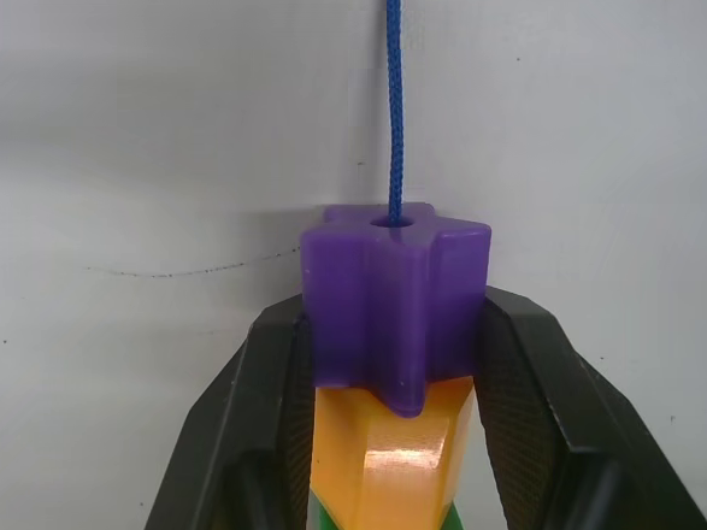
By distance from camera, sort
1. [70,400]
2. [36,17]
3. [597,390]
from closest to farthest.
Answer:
1. [597,390]
2. [36,17]
3. [70,400]

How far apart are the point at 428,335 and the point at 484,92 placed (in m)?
0.052

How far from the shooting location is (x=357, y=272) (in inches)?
3.16

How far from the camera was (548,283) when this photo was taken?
112 mm

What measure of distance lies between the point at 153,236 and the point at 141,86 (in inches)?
1.25

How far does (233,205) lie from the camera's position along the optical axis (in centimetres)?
10.3

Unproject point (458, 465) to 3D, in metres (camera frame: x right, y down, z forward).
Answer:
(0.023, 0.043, 0.102)

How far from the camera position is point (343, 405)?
9.1 cm

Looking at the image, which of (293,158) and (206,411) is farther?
(293,158)

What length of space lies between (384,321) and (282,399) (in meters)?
0.023

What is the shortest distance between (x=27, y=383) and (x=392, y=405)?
9.5 centimetres

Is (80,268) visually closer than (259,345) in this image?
No

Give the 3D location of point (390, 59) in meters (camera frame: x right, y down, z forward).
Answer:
(0.007, -0.039, 0.090)

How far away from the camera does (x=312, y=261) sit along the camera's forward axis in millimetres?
81

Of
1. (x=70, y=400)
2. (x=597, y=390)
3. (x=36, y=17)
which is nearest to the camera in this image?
(x=597, y=390)

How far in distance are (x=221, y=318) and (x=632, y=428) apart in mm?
84

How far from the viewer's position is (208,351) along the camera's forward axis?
0.373ft

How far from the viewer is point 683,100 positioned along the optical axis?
0.099m

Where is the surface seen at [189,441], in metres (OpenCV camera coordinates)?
(-0.022, 0.023, 0.062)

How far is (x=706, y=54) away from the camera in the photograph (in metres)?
0.095

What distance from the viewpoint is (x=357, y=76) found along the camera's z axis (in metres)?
0.094

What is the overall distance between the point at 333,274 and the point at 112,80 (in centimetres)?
5.9
